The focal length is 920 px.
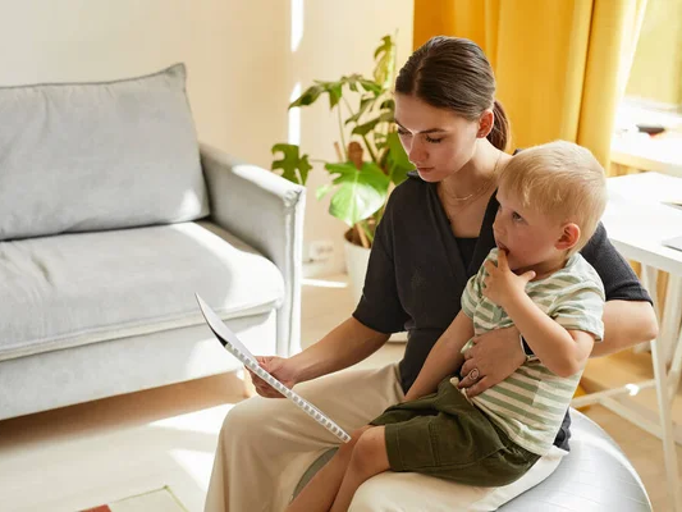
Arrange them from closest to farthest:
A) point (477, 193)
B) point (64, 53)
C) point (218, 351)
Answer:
point (477, 193) < point (218, 351) < point (64, 53)

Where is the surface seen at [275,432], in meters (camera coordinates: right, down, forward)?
(-0.11, 0.31, 1.60)

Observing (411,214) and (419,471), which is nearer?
(419,471)

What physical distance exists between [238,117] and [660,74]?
62.1 inches

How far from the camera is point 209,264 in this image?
8.49ft

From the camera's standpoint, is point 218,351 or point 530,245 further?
point 218,351

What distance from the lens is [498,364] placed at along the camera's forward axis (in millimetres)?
1366

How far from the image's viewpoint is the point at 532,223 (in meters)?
1.33

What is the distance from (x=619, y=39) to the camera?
97.8 inches

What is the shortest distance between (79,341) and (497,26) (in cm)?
161

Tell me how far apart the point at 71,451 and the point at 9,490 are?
22 cm

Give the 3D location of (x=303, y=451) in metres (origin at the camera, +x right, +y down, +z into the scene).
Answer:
(-0.07, 0.35, 1.62)

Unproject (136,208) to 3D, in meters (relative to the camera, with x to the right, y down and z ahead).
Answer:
(-0.64, -0.15, 2.87)

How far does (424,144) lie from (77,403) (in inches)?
65.0

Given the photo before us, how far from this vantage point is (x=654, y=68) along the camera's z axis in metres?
3.06

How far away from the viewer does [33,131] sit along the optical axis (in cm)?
280

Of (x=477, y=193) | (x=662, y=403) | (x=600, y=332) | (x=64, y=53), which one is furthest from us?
(x=64, y=53)

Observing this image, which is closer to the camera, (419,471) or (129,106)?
(419,471)

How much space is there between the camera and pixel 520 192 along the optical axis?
4.38 feet

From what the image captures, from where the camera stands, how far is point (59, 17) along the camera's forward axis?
126 inches

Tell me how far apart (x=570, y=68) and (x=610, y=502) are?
4.75ft

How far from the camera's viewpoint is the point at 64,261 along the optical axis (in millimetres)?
2546

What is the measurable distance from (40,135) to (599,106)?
1661 mm
